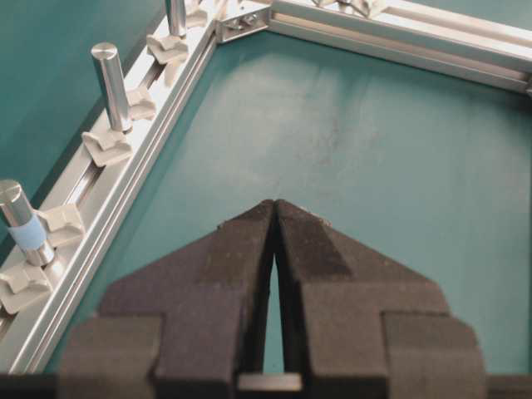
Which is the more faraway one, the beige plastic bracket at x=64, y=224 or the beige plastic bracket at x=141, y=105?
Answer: Farther: the beige plastic bracket at x=141, y=105
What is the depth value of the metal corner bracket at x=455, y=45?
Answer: Estimated at 13.4 in.
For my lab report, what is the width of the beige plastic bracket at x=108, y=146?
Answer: Around 0.8 in, I'd say.
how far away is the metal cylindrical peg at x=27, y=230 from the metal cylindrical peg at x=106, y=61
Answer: My estimate is 3.3 in.
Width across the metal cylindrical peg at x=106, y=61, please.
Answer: About 0.4 in.
